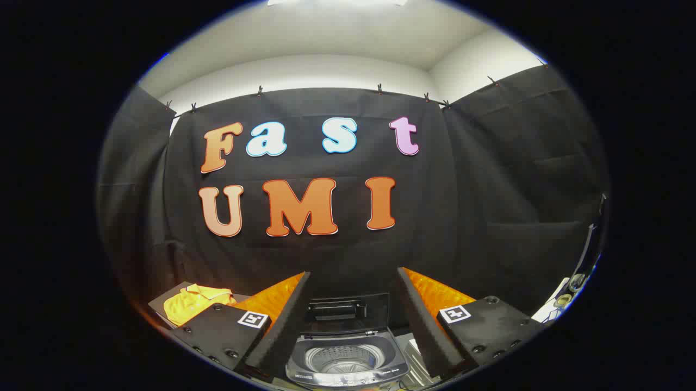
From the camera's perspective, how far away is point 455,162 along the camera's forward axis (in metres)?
1.053

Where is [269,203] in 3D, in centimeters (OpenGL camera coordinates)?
(-42.9, -0.3, -85.1)

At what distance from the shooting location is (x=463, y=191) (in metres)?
1.010

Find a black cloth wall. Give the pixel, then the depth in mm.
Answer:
(489, 217), 833 mm

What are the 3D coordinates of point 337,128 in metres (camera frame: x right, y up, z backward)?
(-0.083, 0.481, -0.928)

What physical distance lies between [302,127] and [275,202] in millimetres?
499

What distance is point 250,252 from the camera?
0.842 meters

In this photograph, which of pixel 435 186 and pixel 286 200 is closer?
pixel 286 200

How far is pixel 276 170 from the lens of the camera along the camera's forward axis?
2.841 feet

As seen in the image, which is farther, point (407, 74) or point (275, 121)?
point (407, 74)

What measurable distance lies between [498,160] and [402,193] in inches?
25.85

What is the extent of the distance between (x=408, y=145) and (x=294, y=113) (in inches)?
28.19

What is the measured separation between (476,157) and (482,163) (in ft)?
0.203

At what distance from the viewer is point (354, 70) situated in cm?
102.9

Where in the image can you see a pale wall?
(304, 68)

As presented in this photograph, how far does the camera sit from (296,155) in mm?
888

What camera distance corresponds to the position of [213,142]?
0.790 m

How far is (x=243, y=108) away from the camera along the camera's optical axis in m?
0.825
